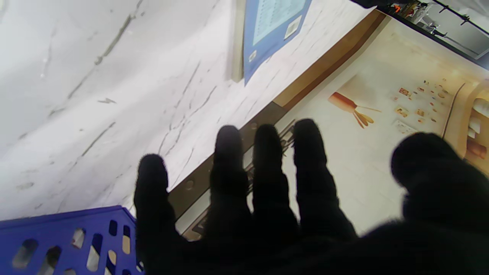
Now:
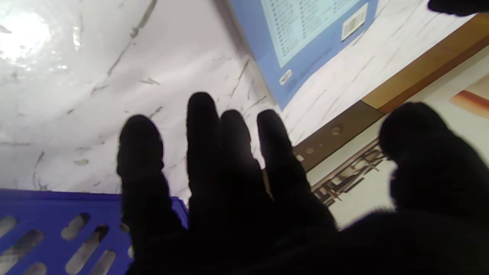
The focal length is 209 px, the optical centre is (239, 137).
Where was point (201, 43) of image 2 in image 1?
[156, 66]
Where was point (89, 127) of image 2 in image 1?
[41, 149]
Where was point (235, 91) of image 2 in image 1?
[180, 102]
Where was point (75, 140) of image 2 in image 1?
[23, 164]
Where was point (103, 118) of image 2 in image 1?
[56, 138]
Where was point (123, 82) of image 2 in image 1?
[82, 104]
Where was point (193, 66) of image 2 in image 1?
[146, 85]
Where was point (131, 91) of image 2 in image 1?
[88, 111]
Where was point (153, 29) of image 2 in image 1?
[116, 57]
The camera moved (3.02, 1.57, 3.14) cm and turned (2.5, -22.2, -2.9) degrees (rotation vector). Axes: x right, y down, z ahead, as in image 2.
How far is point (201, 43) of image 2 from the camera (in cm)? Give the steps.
In image 1: (156, 66)
Lens distortion: small
Corrected for the turn = (156, 66) rotated by (-2.5, 22.2, 2.9) degrees = (245, 79)
Disparity in x = 245 - 201 = 44 px
Pixels from centre = 245 - 239 = 6 px
Depth = (focal length × move right - pixels from centre × move ahead) / disparity = (209 × 3.02 - 6 × 3.14) / 44 = (631.18 - 18.84) / 44 = 612.34 / 44 = 13.9 cm
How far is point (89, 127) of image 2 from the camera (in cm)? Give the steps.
In image 1: (41, 149)
Lens distortion: small
Corrected for the turn = (41, 149) rotated by (-2.5, 22.2, 2.9) degrees = (157, 149)
Disparity in x = 157 - 89 = 68 px
Pixels from centre = 157 - 239 = -82 px
Depth = (focal length × move right - pixels from centre × move ahead) / disparity = (209 × 3.02 - (-82) × 3.14) / 68 = (631.18 - (-257.48)) / 68 = 888.66 / 68 = 13.1 cm
